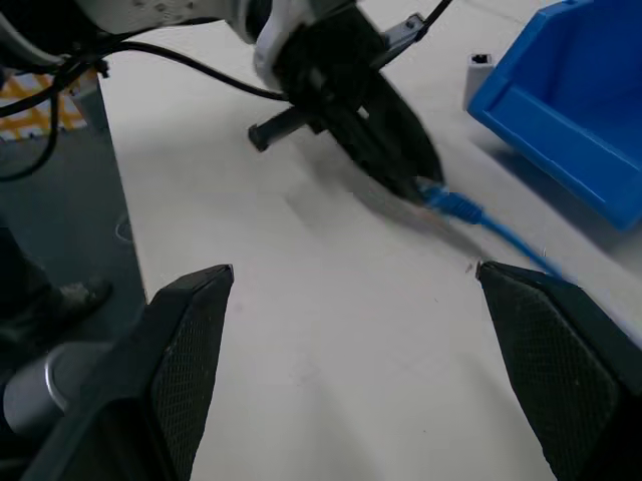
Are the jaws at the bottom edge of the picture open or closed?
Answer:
The jaws are open, with a wide gap between them.
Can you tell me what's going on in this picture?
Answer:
A robot arm with a black gripper holds the end of a blue cable over a white table, near a blue bin, while another gripper's open jaws frame the view in the foreground.
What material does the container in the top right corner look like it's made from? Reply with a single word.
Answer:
Plastic
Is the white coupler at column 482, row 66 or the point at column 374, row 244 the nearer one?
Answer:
point at column 374, row 244
